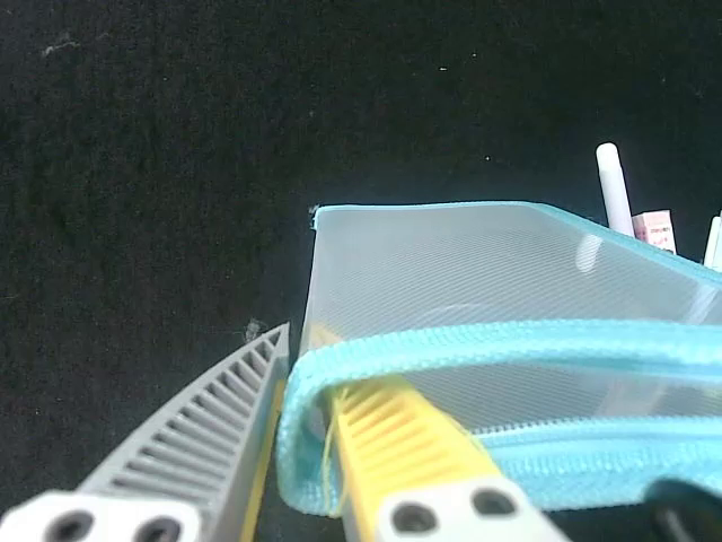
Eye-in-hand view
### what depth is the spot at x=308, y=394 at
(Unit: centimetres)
10.3 cm.

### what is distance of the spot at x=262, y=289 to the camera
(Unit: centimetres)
29.4 cm.

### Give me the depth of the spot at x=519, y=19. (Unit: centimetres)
30.7 cm.

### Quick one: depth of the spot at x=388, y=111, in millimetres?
303 mm.

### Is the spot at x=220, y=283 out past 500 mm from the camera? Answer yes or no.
No.

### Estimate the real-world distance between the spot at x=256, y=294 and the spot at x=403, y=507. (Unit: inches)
9.0 in.

